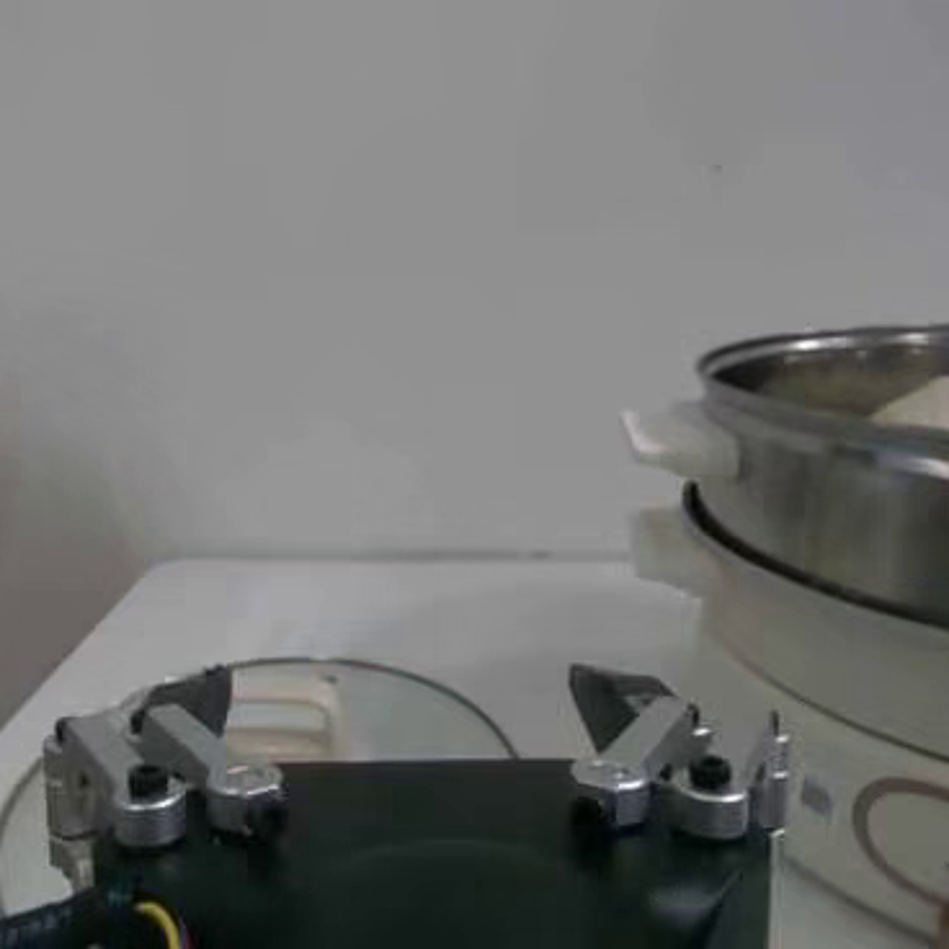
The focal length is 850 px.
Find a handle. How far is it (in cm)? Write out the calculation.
Pixel: (679, 442)
Endpoints: (627, 440), (733, 440)
Apparent size = 733 - 627 = 106 px
True size ≈ 4.6 cm
Depth = focal length · true size / apparent size = 850 · 4.6 / 106 = 36.9 cm
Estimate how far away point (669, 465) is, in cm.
38.8
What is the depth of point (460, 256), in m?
0.692
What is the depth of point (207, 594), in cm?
72.1
